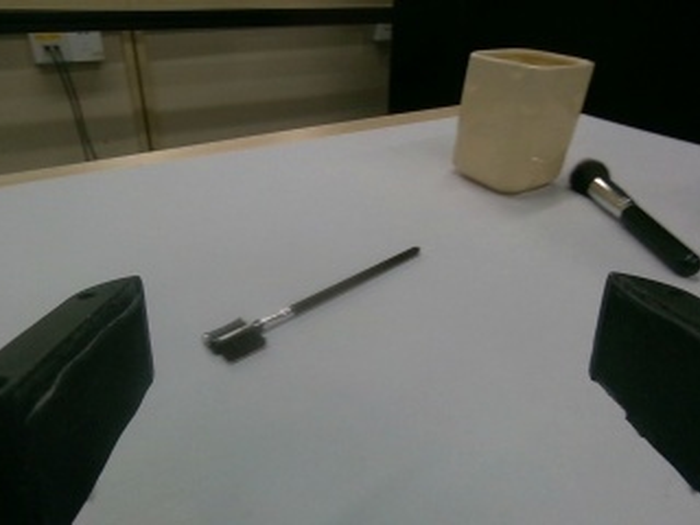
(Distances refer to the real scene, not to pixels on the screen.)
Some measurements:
The estimated distance from the spot at pixel (337, 47) to the spot at pixel (235, 359) is 168.1 cm.
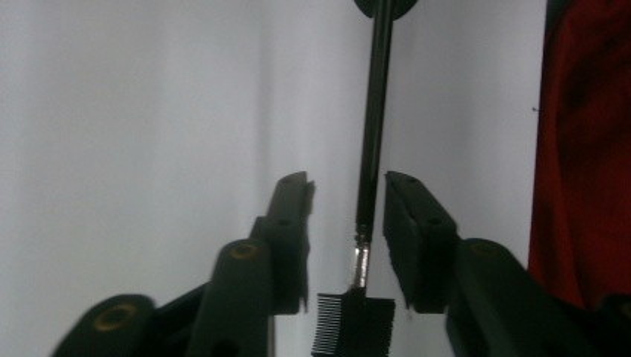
The estimated distance from the spot at pixel (24, 182) to the spot at pixel (343, 162) is 15.4 cm.
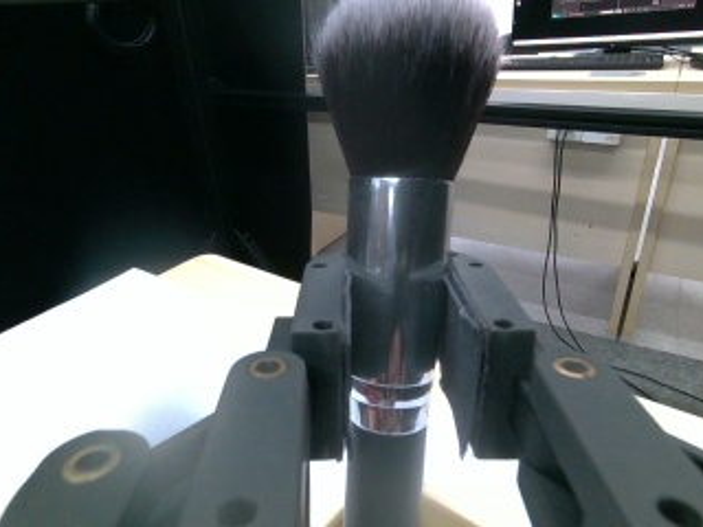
The estimated distance from the spot at pixel (275, 135) to the spot at pixel (666, 402) is 122.8 cm.
